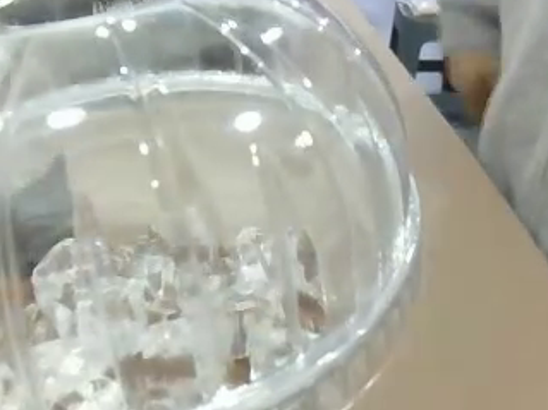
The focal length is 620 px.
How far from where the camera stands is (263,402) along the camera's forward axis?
0.240ft

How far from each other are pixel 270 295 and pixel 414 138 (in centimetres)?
46.4

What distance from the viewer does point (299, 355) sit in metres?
0.076

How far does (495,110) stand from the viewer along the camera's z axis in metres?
0.455

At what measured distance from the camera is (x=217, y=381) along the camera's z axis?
0.240 ft

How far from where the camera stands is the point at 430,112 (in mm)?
554

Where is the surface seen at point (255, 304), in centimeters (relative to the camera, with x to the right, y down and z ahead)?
(-0.2, 1.2, 7.7)

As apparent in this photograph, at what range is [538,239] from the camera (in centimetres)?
42.1

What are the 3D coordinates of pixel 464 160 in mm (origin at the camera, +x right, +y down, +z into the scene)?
(154, -37, 488)

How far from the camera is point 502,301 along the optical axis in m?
0.361

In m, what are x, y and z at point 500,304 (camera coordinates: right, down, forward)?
(0.139, 0.059, 0.360)

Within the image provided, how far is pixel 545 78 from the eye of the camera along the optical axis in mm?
392

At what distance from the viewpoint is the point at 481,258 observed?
0.395 meters
